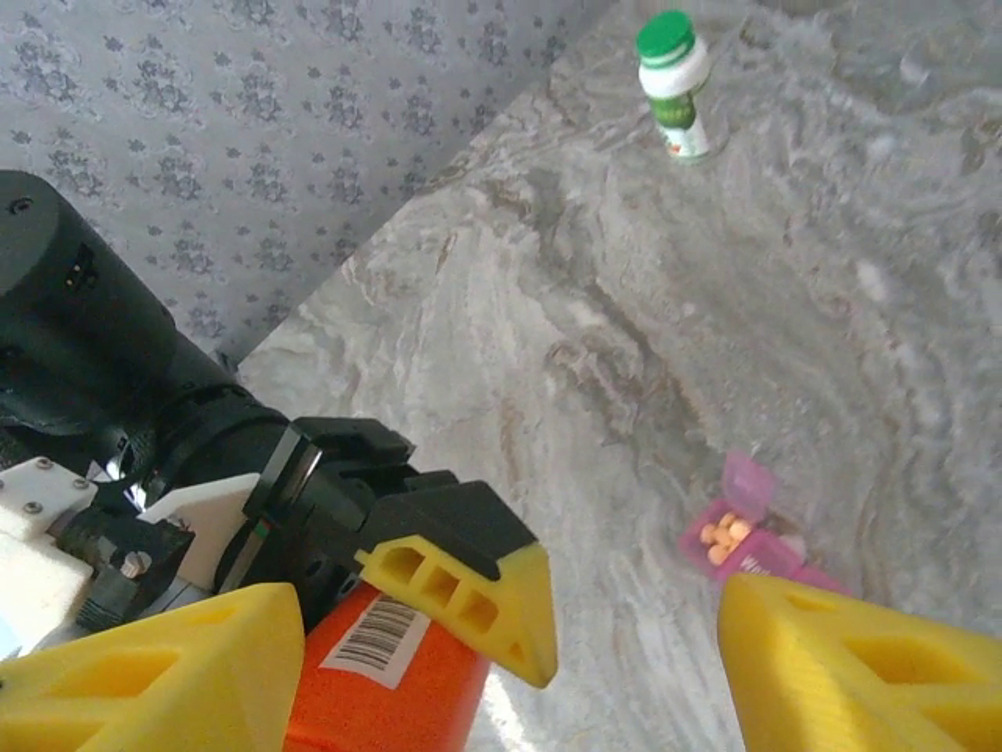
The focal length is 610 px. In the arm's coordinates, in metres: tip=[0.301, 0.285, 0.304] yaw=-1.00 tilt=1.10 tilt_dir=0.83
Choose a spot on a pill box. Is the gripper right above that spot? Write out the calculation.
Pill box: pixel (739, 538)
Spot straight below the gripper: (775, 726)
Offset right in the image ≈ 0.006 m (measured in the arm's xy plane; from this camera angle, the point appears left of the landing spot)
Offset up in the image ≈ 0.090 m
Image right, in the arm's axes = (cos(yaw), sin(yaw)) = (cos(-1.00), sin(-1.00)) = (0.540, -0.841)
Image up, in the arm's axes = (-sin(yaw), cos(yaw)) = (0.841, 0.540)
Move = offset right × image right + offset up × image up = 0.006 × (0.540, -0.841) + 0.090 × (0.841, 0.540) = (0.079, 0.044) m
New position = tip + move = (0.301, 0.285) + (0.079, 0.044) = (0.380, 0.329) m
Distance to move = √(0.079² + 0.044²) = 0.090 m
Lined up (within 0.02 m)? 0.090 ≥ 0.02, so no
